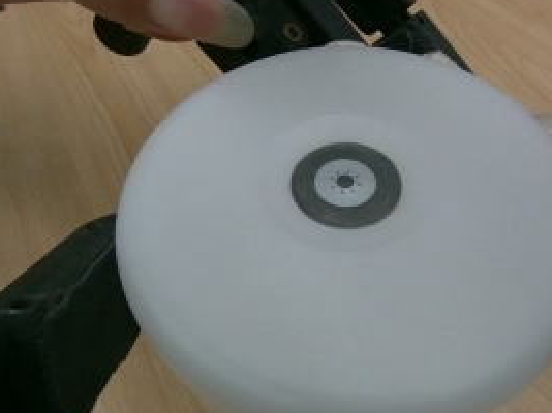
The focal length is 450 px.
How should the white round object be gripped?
Hold it gently by its rounded edge so the smooth surface doesn't slip.
Report the depth value at pixel [255, 85].
About 8.3 cm.
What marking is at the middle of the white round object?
a dark grey ring around a pale disc
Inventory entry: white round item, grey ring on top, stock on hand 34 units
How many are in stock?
34 units
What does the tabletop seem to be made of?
wood or wood-look laminate
